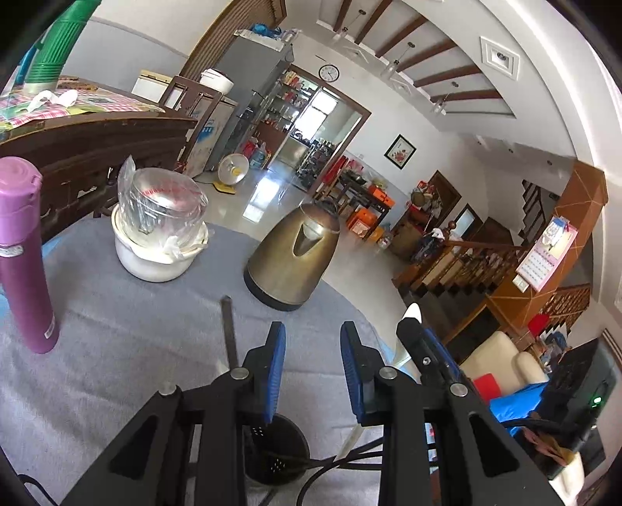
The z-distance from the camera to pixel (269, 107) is 3356 mm.
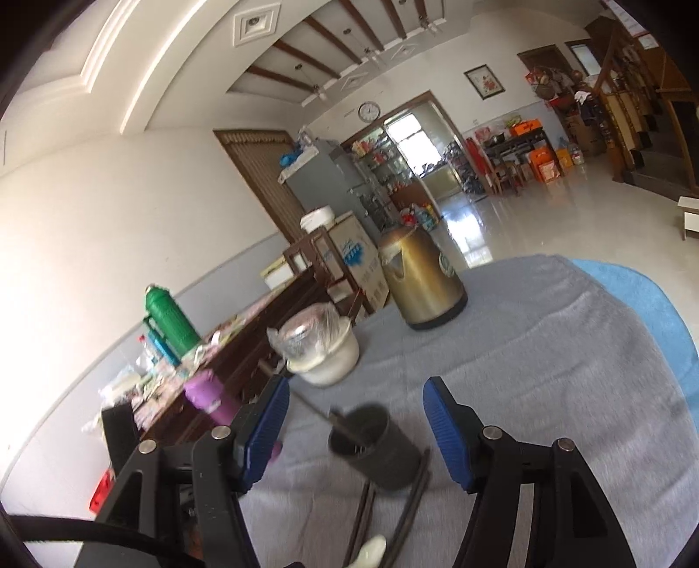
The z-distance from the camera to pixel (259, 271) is 2080 mm.
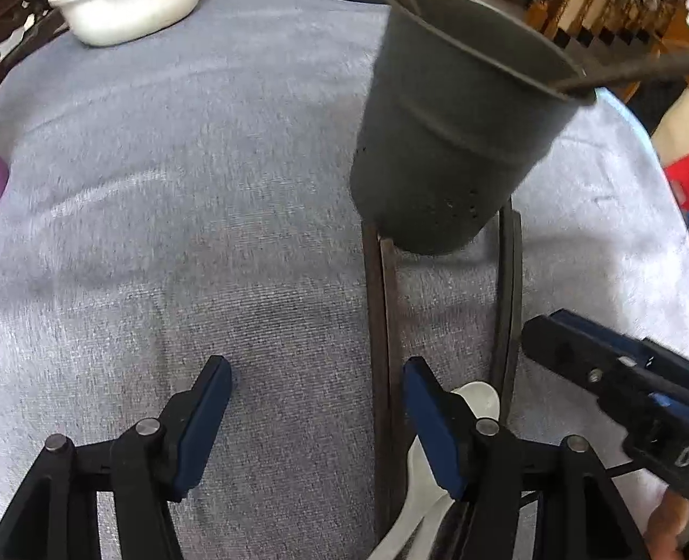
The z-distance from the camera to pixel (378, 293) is 133 mm.
